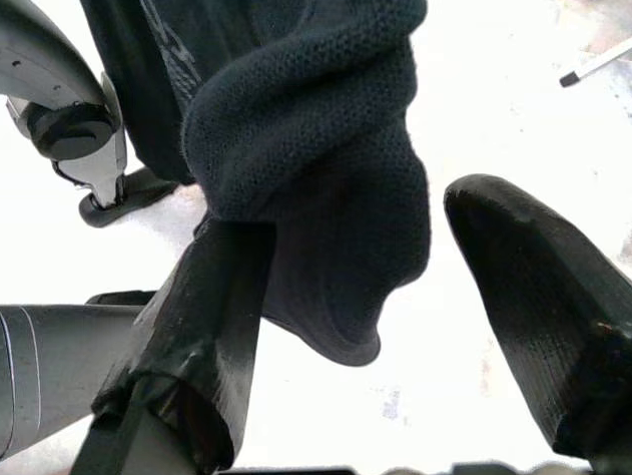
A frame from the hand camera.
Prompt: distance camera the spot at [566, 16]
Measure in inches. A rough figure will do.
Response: 37 in

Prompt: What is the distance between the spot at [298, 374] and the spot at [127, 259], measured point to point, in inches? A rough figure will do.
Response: 15 in

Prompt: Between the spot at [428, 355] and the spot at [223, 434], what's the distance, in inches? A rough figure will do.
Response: 31 in

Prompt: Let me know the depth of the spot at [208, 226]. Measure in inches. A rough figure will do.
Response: 3 in

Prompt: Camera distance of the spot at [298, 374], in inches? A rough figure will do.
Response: 30 in

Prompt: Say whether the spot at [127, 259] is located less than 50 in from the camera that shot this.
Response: yes

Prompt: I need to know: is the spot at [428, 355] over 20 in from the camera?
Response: yes

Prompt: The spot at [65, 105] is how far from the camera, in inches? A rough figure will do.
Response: 15 in

